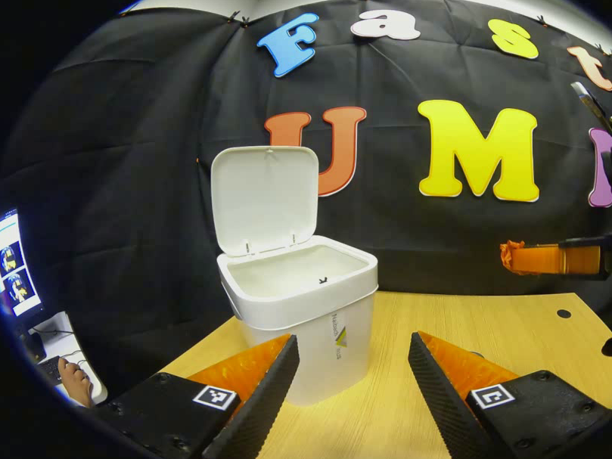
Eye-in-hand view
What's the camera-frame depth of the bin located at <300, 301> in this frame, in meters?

Around 0.246 metres.

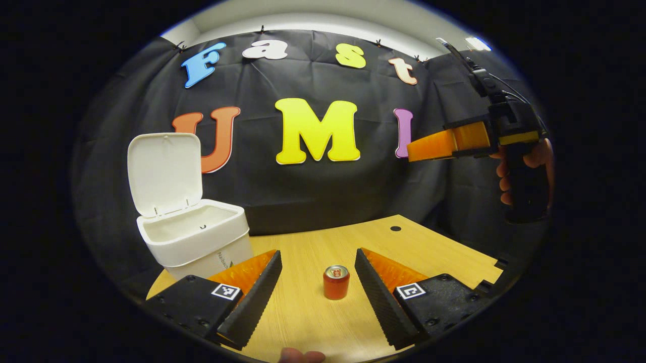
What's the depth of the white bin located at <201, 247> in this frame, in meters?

Around 0.163 metres.

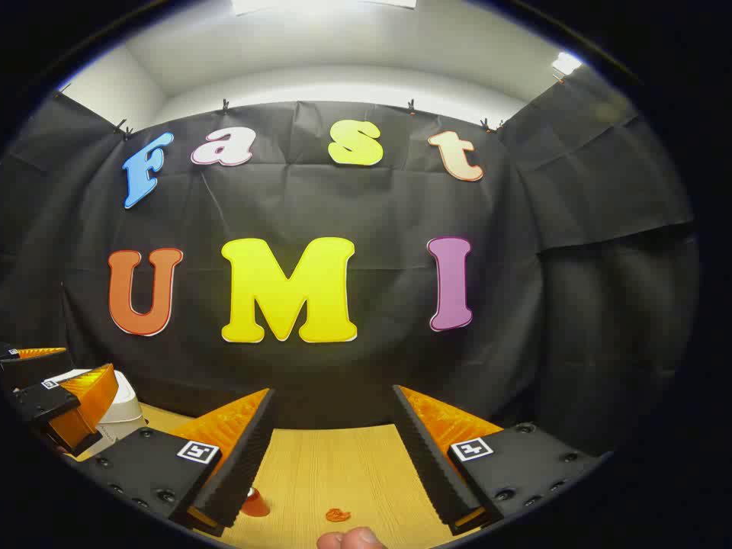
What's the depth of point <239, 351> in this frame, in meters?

Around 0.555 metres.

